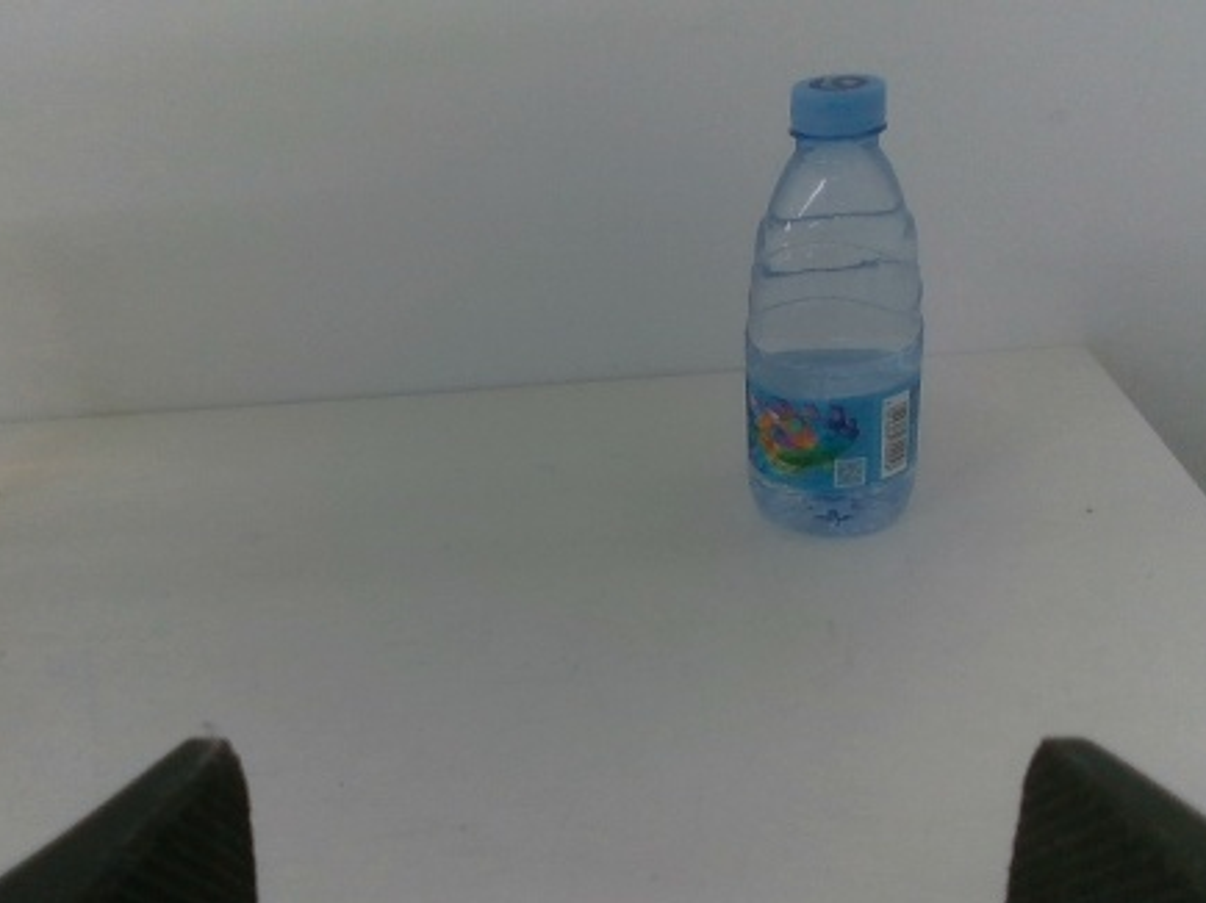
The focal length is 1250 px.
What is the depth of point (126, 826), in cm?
9.6
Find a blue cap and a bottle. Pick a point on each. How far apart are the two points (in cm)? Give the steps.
Blue cap: at (838, 101), depth ≈ 42.7 cm
Bottle: at (833, 333), depth ≈ 45.2 cm
Offset in the image plane ≈ 7.6 cm
Depth offset = 45.2 - 42.7 = 2.5 cm
Distance = sqrt(offset in the image plane^2 + depth offset^2) = sqrt(7.6^2 + 2.5^2) = 8.0 cm
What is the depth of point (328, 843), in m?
0.362
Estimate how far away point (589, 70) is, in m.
0.568
